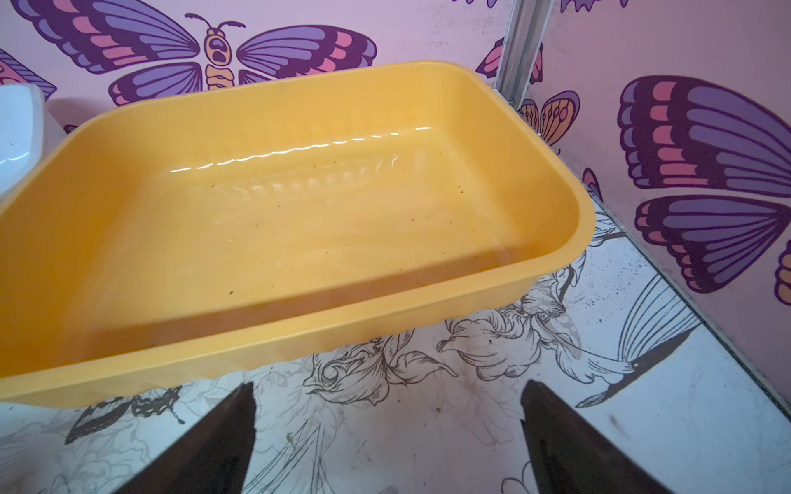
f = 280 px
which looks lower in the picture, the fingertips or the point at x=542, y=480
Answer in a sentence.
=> The point at x=542, y=480 is lower in the picture.
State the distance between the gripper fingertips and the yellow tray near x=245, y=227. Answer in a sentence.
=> The Euclidean distance from the gripper fingertips to the yellow tray near x=245, y=227 is 21.0 centimetres.
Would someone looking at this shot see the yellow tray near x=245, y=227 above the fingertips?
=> Yes.
